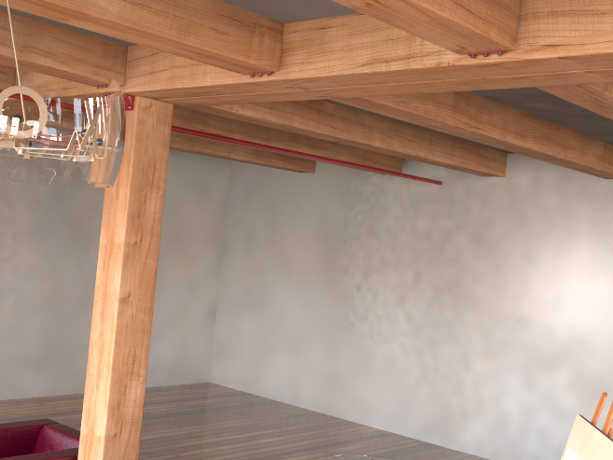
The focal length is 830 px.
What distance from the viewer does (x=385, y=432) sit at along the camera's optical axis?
32.6ft

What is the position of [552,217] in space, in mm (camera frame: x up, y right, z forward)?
(129, 2629, 8664)

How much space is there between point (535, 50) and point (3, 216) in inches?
312

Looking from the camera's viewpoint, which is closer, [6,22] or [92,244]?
[6,22]

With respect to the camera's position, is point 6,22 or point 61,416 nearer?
point 6,22

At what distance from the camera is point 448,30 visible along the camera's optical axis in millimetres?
3304

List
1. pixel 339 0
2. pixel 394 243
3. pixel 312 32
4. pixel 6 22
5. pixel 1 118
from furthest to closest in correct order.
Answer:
pixel 394 243 → pixel 6 22 → pixel 312 32 → pixel 339 0 → pixel 1 118

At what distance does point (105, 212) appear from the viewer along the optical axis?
228 inches

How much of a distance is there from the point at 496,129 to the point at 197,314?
6924 mm

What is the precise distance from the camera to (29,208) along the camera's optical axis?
1016cm

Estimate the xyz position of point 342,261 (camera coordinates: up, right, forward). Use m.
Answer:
(-0.41, 0.47, 10.68)

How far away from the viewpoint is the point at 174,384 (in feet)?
38.9

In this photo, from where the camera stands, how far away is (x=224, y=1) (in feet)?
13.8

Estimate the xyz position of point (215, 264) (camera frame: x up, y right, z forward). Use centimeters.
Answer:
(-51, -133, 1226)

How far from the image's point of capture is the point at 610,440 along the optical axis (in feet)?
10.2

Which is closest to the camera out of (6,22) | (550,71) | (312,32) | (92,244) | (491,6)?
(491,6)

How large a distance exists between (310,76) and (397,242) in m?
5.91

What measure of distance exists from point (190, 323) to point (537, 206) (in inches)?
216

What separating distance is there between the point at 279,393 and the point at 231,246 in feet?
7.49

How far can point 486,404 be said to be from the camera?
357 inches

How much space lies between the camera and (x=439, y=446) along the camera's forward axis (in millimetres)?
9425

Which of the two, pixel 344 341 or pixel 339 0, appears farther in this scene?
pixel 344 341

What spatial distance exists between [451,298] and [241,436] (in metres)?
2.83
